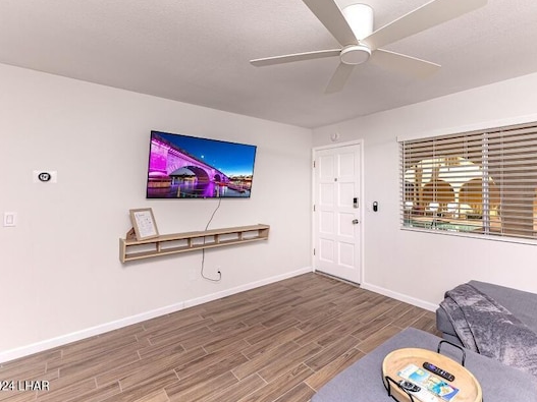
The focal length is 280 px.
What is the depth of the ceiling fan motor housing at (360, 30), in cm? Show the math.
Opposite edges: (358, 3), (356, 65)
True size ≈ 35.8 cm
Size in pixels = √((358 - 356)² + (65 - 3)²) = 62 px
Distance = focal length × true size / size in pixels = 280 × 35.8 / 62 = 161.7 cm
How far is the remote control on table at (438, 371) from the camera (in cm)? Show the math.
Opposite edges: (423, 363), (454, 379)
True size ≈ 17.9 cm
Size in pixels = √((454 - 423)² + (379 - 363)²) = 35 px
Distance = focal length × true size / size in pixels = 280 × 17.9 / 35 = 143.2 cm
